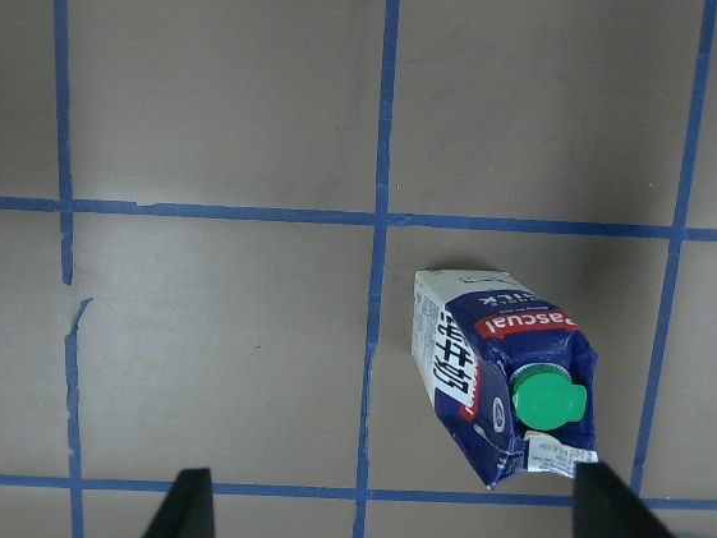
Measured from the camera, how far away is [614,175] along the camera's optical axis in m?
0.47

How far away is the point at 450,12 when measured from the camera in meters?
0.44

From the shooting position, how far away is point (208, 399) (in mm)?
494

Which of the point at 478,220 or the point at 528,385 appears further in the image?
the point at 478,220

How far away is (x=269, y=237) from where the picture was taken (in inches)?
18.44

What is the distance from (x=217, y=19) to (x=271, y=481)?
0.38 meters

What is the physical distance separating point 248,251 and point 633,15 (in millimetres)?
341

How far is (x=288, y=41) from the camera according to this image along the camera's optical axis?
438 mm

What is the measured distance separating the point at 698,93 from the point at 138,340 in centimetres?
48.0

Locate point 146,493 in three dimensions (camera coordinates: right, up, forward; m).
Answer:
(-0.183, -0.194, 0.510)

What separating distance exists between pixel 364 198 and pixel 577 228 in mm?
170

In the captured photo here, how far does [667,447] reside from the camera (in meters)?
0.52

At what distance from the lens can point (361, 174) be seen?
1.512ft

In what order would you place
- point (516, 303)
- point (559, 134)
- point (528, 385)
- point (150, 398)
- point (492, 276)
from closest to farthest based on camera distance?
point (528, 385) → point (516, 303) → point (492, 276) → point (559, 134) → point (150, 398)

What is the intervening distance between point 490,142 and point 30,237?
1.203ft

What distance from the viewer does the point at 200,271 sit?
47.2 centimetres

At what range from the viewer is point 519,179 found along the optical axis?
1.531ft

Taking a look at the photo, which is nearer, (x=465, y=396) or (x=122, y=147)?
(x=465, y=396)

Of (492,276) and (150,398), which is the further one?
(150,398)

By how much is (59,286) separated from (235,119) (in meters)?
0.20

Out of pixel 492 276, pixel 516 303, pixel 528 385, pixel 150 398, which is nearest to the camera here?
pixel 528 385

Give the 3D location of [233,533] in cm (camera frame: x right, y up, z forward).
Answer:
(-11.0, -23.2, 52.1)

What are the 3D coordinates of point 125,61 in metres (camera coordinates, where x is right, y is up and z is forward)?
(-0.173, 0.154, 0.437)
